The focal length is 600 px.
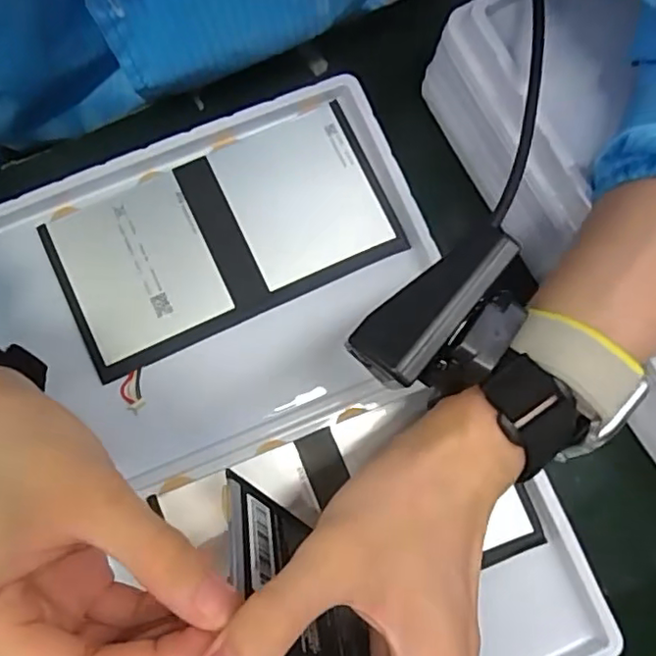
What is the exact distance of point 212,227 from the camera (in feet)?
1.032

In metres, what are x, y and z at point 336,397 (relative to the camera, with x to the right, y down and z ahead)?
(0.003, 0.036, 0.308)

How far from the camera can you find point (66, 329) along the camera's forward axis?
0.991ft

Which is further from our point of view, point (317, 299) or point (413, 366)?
point (317, 299)

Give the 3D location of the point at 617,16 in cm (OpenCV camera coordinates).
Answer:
(13.3, -14.5, 30.8)

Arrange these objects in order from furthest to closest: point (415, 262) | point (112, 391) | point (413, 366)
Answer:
point (415, 262) > point (112, 391) > point (413, 366)

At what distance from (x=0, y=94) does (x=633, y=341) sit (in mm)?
322

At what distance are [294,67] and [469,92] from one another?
4.07 inches

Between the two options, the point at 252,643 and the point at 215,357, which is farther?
the point at 215,357

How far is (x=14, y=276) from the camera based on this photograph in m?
0.302

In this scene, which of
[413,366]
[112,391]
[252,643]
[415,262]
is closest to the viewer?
[252,643]

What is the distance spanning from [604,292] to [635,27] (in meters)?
0.140

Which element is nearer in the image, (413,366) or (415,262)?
(413,366)

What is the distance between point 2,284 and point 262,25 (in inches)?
7.37

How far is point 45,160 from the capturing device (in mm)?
338

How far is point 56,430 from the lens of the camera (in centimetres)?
19.9

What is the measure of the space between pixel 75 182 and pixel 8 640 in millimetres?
228

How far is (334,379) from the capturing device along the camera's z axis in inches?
12.20

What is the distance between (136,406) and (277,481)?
8.1 centimetres

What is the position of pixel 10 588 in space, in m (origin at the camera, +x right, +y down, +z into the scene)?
(-0.100, 0.082, 0.175)

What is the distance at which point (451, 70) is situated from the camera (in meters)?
0.332

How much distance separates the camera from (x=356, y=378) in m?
0.311

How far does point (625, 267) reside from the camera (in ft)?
0.808
